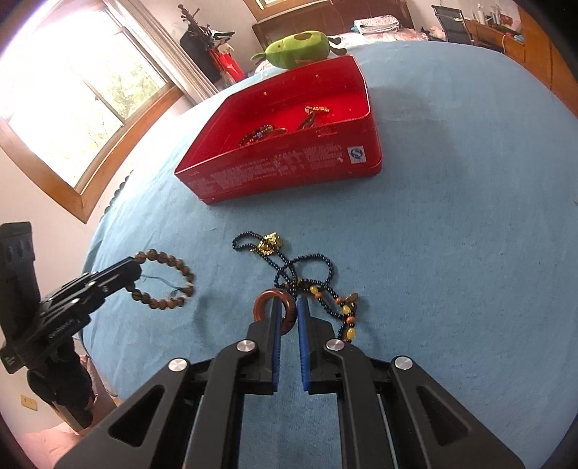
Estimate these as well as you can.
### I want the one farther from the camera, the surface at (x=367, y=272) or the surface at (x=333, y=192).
surface at (x=333, y=192)

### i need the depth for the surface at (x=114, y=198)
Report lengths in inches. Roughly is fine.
24

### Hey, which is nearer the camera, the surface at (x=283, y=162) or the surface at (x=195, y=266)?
surface at (x=283, y=162)

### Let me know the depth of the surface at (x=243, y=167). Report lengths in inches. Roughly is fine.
9

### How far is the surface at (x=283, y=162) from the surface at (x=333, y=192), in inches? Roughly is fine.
2

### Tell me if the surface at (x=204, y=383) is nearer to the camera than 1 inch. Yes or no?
No

